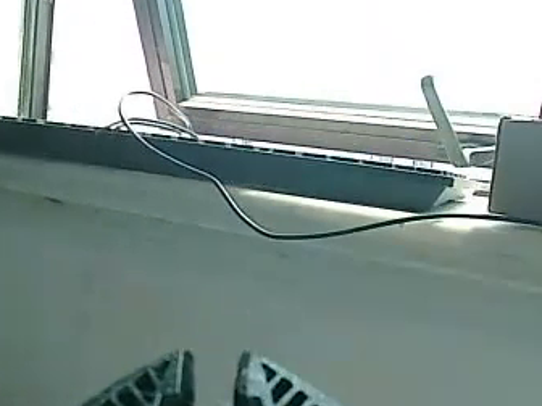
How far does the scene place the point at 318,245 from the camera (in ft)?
1.372

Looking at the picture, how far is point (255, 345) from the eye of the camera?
48.4cm

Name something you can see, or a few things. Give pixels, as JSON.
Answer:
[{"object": "window ledge", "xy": [176, 203]}]

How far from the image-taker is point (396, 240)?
0.397 m

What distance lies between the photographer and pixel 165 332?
0.521 m

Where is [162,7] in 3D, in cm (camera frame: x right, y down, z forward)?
(-13.5, -24.2, 90.6)

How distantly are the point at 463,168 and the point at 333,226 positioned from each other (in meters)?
0.398

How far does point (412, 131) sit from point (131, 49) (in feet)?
1.187

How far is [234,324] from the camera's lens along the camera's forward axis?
49.2 centimetres

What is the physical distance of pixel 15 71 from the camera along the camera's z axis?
0.753 metres

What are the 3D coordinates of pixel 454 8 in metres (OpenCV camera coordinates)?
(0.190, -0.202, 0.777)

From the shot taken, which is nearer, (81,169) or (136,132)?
(136,132)

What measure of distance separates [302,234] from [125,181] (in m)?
0.143

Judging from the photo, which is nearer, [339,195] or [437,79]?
[339,195]

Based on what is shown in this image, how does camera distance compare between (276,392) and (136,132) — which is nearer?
(276,392)

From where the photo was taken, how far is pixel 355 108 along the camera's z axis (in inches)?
34.09

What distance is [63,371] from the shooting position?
574mm

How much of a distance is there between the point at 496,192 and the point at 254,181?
0.144m
